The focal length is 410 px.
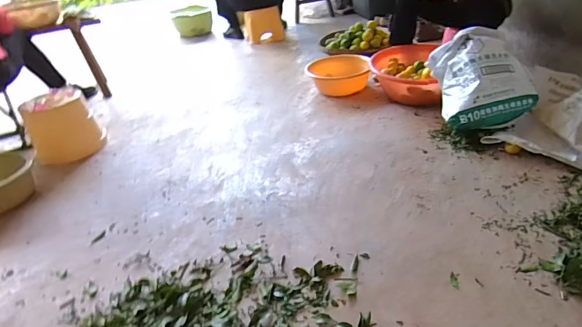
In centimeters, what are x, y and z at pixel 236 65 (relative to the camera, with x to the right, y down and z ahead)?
(-32.7, -62.3, 275.6)

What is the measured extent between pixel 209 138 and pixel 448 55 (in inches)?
42.84

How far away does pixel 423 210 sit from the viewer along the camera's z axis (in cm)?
126.3

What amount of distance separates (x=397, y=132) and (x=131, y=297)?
3.729 ft

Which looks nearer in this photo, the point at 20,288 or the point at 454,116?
the point at 20,288

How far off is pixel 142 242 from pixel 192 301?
353mm

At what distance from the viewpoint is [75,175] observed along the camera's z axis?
180.2 cm

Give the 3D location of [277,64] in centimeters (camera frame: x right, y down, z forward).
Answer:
(-7.1, -62.2, 265.9)

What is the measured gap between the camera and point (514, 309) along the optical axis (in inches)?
36.05

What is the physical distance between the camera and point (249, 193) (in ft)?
4.919

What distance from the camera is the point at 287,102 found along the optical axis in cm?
212.2

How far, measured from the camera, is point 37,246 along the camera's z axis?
4.732ft

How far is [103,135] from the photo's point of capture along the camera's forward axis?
2.040m

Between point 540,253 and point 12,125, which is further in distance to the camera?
point 12,125

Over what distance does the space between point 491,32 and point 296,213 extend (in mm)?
1068

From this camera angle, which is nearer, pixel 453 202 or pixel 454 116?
pixel 453 202

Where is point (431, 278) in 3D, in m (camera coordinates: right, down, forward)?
(0.376, 0.308, 1.042)

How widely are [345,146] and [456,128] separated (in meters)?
0.446

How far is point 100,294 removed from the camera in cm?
121.1

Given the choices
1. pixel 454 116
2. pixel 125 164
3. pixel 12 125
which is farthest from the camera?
pixel 12 125

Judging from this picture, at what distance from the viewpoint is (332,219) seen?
1311mm

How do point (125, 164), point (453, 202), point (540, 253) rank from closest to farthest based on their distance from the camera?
point (540, 253), point (453, 202), point (125, 164)

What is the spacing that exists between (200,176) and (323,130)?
0.541m
